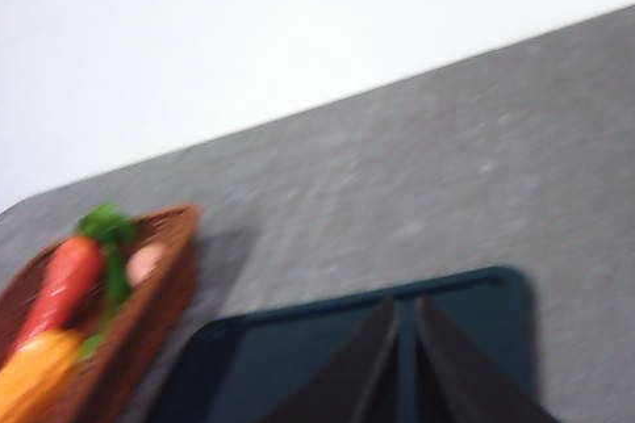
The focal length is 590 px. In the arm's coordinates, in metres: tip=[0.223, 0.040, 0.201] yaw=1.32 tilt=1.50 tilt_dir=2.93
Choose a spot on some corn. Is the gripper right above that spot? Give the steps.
Corn: pixel (19, 390)
Going straight down, the gripper lands: below the picture
Offset right in the picture ≈ -0.337 m
Offset up in the picture ≈ 0.201 m
Picture right, in the arm's axes = (cos(yaw), sin(yaw)) = (cos(1.32), sin(1.32)) = (0.248, 0.969)
Picture up, in the arm's axes = (-sin(yaw), cos(yaw)) = (-0.969, 0.248)
Move = offset right × picture right + offset up × picture up = -0.337 × (0.248, 0.969) + 0.201 × (-0.969, 0.248) = (-0.278, -0.277) m
Goal = tip + move = (0.223, 0.040) + (-0.278, -0.277) = (-0.055, -0.237) m
Length of the move = √((-0.278)² + (-0.277)²) = 0.392 m
Lined up (within 0.02 m)? 0.392 ≥ 0.02, so no
